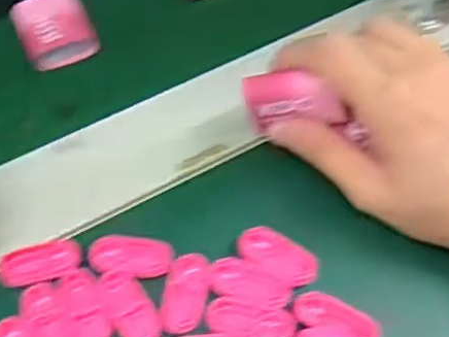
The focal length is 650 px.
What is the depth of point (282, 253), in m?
0.280
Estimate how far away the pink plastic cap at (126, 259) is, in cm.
28.5
